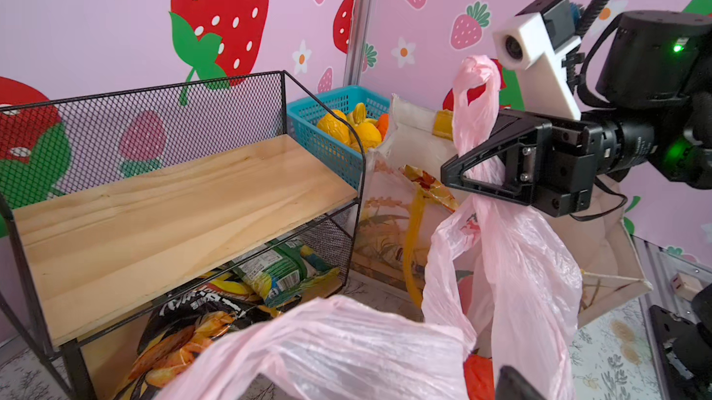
the thin translucent pink plastic bag seen at 528,265 lateral position vs fingertips: right 14 centimetres
the thin translucent pink plastic bag seen at 528,265 camera range: 27 centimetres
